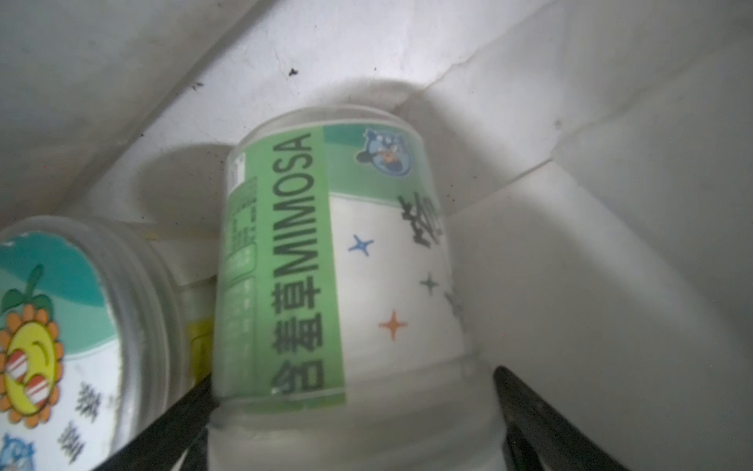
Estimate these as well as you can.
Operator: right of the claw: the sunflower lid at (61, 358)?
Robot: no
